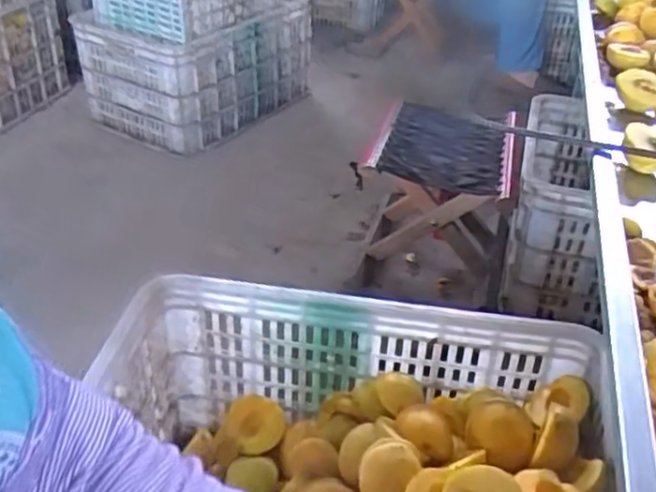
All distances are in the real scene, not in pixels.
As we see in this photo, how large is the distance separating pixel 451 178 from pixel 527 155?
16.5cm

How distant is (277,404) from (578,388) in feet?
1.21

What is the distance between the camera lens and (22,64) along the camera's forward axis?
1669 millimetres

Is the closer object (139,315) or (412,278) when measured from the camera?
(139,315)

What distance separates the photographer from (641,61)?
105.1cm

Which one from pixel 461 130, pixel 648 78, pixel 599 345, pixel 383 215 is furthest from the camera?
pixel 383 215

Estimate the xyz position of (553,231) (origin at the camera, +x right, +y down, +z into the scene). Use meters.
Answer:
(0.352, -0.023, 1.044)

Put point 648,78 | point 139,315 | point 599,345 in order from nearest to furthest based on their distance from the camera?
point 599,345
point 139,315
point 648,78

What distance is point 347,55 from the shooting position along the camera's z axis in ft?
7.12

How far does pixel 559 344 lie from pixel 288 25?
4.050 ft

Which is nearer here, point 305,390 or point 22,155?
point 305,390

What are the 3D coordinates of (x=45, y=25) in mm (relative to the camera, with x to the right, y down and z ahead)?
(-720, -566, 1723)

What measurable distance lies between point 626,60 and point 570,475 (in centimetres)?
69.6

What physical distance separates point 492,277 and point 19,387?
1039 millimetres

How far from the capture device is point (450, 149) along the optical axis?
117.7 cm

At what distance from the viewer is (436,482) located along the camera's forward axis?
0.63 m

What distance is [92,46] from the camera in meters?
1.53

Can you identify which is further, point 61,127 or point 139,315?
point 61,127

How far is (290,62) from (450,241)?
0.80 meters

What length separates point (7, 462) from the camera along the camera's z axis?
265mm

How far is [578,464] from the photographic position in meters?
0.67

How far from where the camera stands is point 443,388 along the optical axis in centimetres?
82.7

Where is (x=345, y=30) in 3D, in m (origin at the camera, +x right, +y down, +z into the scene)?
(0.063, -0.740, 2.266)
